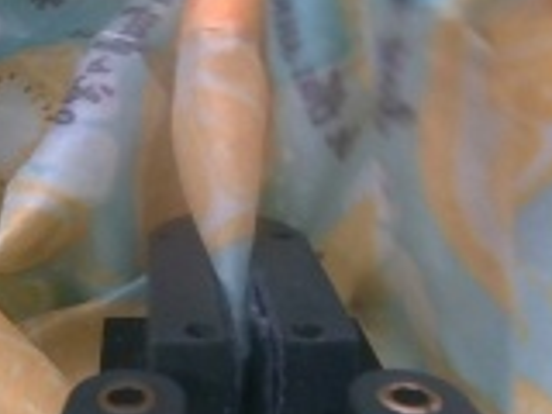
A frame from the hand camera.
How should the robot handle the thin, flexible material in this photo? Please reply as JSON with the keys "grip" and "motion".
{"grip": "Pinch a fold firmly enough to prevent slipping, without snagging or tearing it.", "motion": "Move slowly and smoothly, watching for parts that may catch or drag."}
Is the surface at column 150, row 315 nearer to the point the photo was taken from than the surface at column 536, row 270?
Yes
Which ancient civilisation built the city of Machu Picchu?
The Inca civilisation, in the fifteenth century.
How far is the cloth at pixel column 225, row 112 away from the surface at column 363, row 246 in millimeters?
36
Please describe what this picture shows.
The picture shows a black two-jawed gripper closed on a fold of thin, patterned material in pale blue and yellow-orange, with dark lettering in places.
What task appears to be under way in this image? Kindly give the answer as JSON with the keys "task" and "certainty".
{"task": "Grasping a fold of thin, patterned material between the gripper's jaws, perhaps to lift or move it", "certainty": "The grasp is clear, but the intended next step is not."}
Give the 3D distance separating the surface at column 150, row 315 and the surface at column 536, row 270. [millimeters]
66
How distant is the surface at column 243, row 332 from the surface at column 288, row 243 in millimeters?
18
